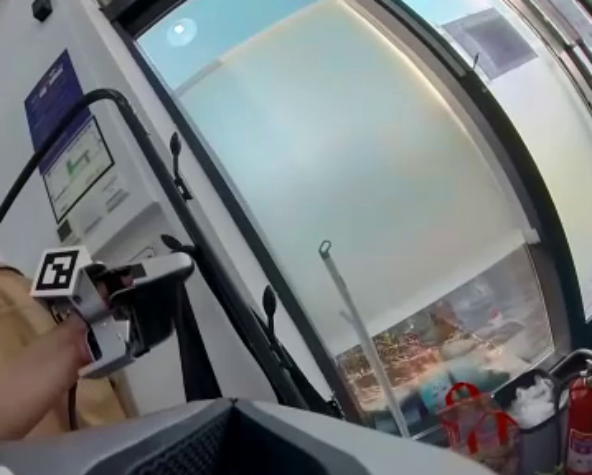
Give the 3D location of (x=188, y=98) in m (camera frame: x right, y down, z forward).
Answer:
(-0.442, -0.634, 0.986)

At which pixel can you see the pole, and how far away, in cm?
(241, 294), 33.6 cm

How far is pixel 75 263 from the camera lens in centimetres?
20.7

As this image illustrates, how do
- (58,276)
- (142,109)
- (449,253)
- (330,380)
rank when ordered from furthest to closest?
(449,253) > (330,380) > (142,109) > (58,276)

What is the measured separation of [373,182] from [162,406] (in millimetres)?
1013

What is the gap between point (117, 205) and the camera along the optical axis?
56.3 cm

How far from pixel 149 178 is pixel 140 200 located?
59 mm

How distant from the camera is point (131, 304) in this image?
245 millimetres

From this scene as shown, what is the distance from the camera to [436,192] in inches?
35.00

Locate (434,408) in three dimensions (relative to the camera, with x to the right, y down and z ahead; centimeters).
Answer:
(68.5, 75.2, 96.3)

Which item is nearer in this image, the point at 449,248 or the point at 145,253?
the point at 145,253

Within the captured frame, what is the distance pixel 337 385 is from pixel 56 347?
0.81 m

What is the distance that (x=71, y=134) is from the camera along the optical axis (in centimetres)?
59.5

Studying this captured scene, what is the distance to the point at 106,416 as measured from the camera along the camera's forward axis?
0.44 metres

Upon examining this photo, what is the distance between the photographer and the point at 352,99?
932mm

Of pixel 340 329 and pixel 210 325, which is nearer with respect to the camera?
pixel 210 325

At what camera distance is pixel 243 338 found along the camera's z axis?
0.32 meters

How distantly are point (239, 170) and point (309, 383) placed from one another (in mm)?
806
